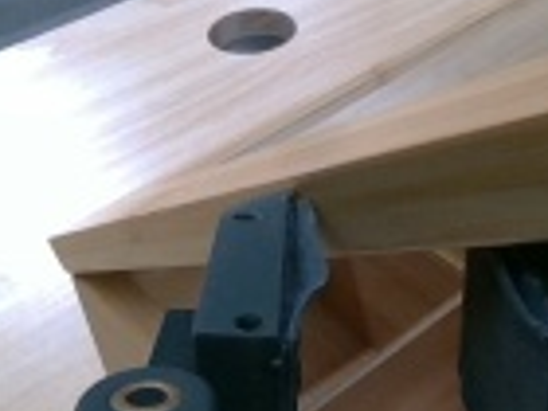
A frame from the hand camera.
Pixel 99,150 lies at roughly 40.6 centimetres from the camera.
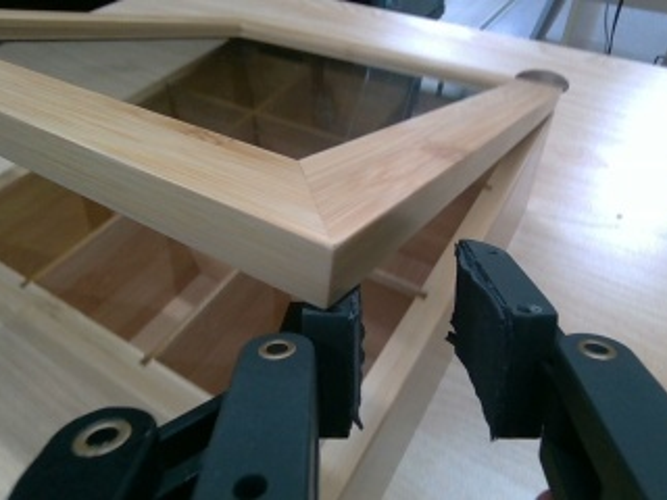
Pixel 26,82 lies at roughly 14.1 centimetres from the camera.
